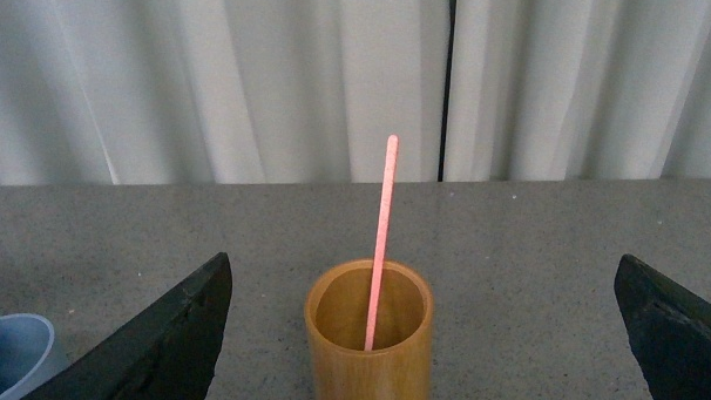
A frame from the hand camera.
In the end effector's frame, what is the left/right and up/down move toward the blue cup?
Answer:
Left 21.9 centimetres, down 18.7 centimetres.
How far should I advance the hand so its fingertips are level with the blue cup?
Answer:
11.2 centimetres.
